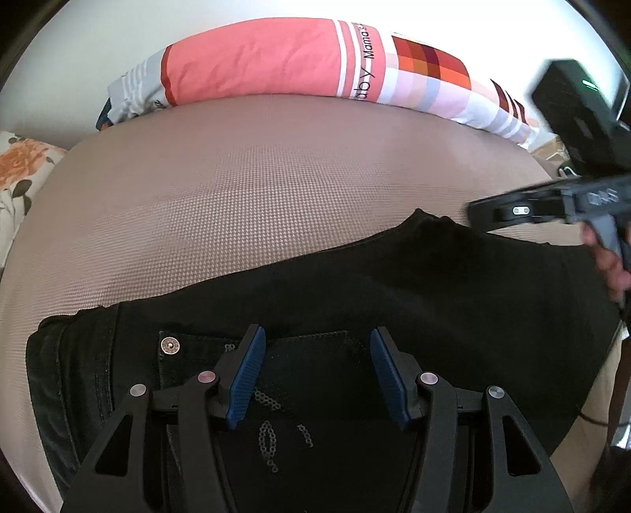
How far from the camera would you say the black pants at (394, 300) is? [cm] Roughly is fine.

14 centimetres or so.

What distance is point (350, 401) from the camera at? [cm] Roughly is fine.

Roughly 11 centimetres from the viewpoint.

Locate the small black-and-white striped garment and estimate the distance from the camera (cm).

I can't tell, because I don't see any small black-and-white striped garment.

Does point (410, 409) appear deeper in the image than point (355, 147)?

No.

